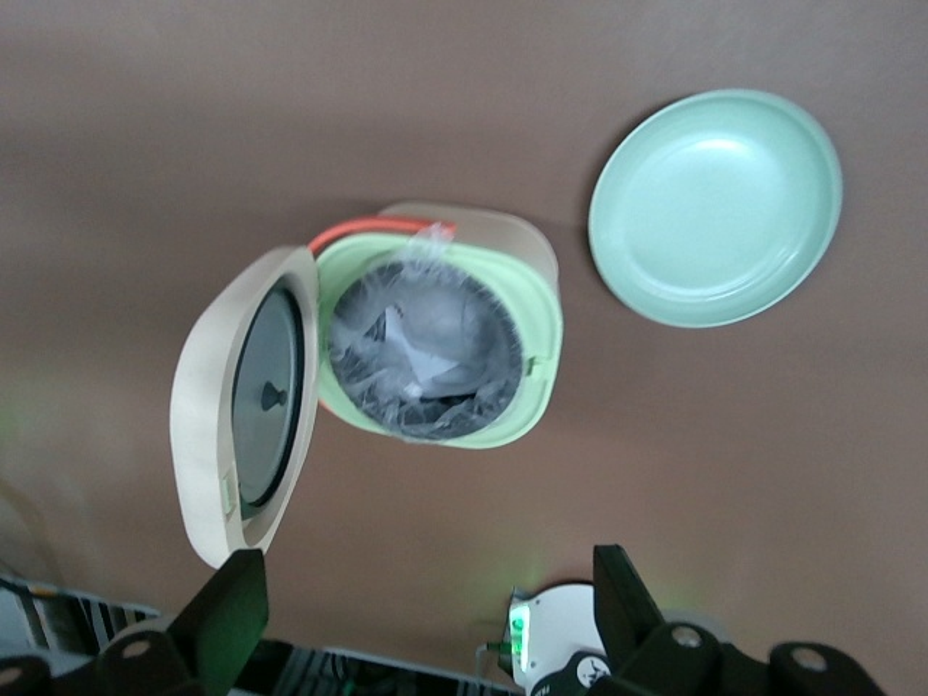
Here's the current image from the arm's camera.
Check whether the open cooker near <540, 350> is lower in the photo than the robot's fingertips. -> No.
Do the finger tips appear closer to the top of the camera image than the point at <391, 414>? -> No.
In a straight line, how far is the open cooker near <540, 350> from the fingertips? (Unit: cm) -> The distance separating the open cooker near <540, 350> from the fingertips is 25.7 cm.
